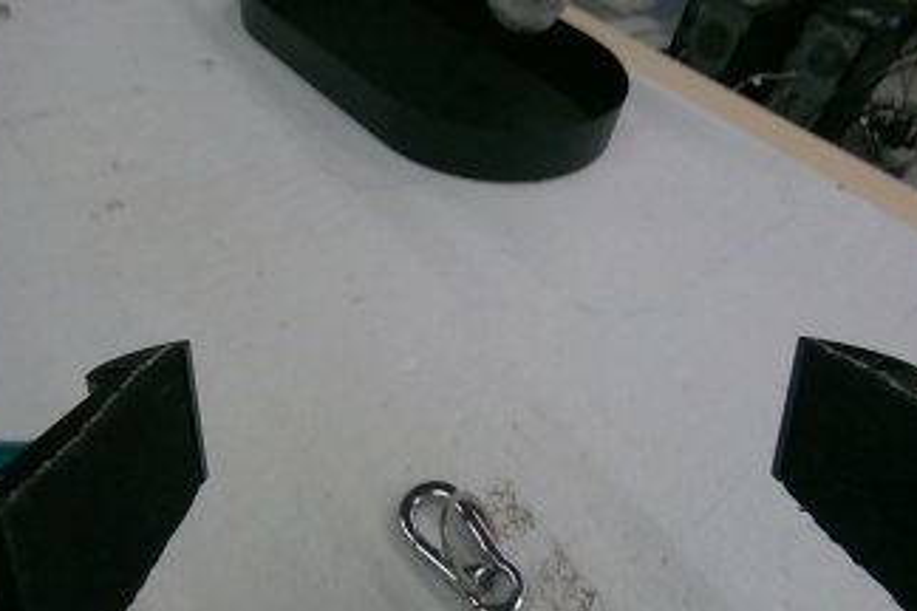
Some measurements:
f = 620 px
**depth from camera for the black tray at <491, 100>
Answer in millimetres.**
375 millimetres

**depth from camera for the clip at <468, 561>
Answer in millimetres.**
188 millimetres

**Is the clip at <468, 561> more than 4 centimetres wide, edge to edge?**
No

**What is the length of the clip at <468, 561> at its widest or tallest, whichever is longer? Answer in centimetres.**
4.8 centimetres

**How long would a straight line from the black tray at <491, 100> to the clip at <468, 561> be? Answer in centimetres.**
28.5 centimetres

